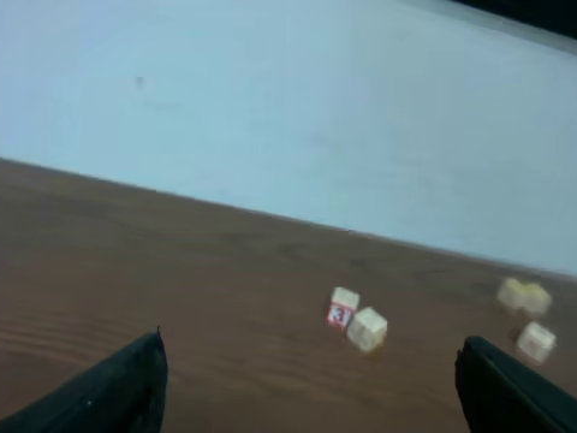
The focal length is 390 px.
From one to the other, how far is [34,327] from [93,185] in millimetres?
298

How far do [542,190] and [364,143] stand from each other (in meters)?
0.322

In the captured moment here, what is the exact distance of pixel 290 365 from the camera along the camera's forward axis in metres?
0.379

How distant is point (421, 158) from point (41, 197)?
552 millimetres

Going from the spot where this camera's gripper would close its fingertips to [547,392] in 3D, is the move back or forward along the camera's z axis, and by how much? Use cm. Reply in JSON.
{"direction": "back", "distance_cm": 3.2}

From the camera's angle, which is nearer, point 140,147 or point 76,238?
point 76,238

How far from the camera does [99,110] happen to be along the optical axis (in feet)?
1.905

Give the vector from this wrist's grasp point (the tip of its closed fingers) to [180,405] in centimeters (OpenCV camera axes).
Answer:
(-9.1, 11.8, 22.3)

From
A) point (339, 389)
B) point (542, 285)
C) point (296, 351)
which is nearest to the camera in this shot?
point (339, 389)

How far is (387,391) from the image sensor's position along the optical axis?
373mm

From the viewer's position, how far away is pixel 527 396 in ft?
0.209

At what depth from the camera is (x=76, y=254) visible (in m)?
0.456

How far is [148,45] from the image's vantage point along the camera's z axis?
54.4 centimetres

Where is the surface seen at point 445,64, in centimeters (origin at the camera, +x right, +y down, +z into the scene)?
(22.7, -22.0, 55.0)

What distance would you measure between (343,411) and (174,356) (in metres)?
0.159

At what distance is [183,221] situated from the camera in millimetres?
572

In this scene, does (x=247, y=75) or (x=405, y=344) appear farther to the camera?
(x=247, y=75)

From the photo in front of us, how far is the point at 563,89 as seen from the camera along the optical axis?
1.851 feet

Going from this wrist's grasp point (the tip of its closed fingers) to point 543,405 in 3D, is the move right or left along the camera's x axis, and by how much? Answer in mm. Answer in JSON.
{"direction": "right", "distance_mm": 36}

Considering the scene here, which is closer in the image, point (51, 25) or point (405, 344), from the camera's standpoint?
point (405, 344)

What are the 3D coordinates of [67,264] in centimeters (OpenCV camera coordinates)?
(-24.0, 5.2, 43.8)

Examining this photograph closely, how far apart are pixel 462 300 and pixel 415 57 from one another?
0.357m

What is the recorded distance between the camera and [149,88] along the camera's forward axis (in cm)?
56.7

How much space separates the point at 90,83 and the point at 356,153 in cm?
39.6

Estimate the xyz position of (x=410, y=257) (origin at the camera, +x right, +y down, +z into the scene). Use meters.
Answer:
(0.201, 0.068, 0.632)

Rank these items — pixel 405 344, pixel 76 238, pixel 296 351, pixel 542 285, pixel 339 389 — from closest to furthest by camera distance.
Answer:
pixel 339 389
pixel 296 351
pixel 405 344
pixel 76 238
pixel 542 285

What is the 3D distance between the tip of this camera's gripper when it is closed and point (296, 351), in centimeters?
31.8
